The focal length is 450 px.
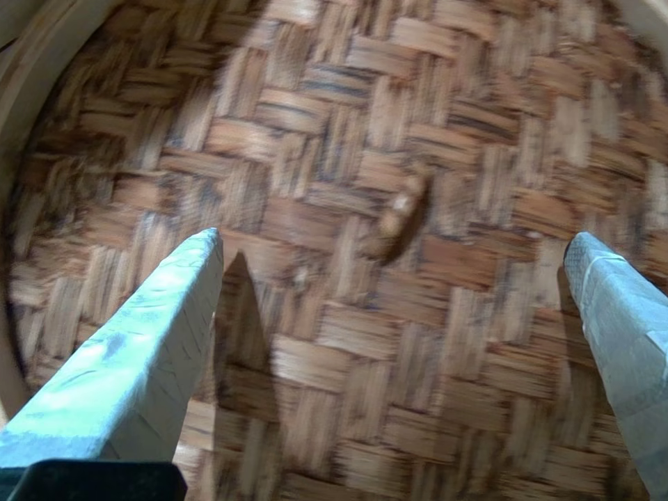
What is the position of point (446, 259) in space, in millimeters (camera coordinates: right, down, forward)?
(34, 3, 135)

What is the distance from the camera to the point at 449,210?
5.42 inches

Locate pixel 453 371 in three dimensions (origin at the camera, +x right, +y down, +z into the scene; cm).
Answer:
(3.5, 3.6, 13.0)

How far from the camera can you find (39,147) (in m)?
0.153

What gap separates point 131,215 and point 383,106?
8.7 cm

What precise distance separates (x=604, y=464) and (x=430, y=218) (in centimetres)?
9.0

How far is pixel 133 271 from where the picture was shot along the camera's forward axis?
0.141 metres

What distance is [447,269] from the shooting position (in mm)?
135

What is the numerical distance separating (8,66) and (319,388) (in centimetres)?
14.3

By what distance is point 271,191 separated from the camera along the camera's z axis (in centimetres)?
14.0

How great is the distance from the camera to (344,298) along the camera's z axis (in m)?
0.134

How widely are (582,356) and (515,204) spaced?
0.165 ft

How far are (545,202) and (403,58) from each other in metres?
0.067

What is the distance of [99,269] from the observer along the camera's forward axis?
0.466 ft

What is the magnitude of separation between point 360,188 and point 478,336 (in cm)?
5.7

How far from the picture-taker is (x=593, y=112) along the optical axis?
0.489 feet

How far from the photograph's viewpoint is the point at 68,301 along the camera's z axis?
14.2 centimetres

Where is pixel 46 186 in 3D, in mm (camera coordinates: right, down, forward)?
(-93, -21, 150)
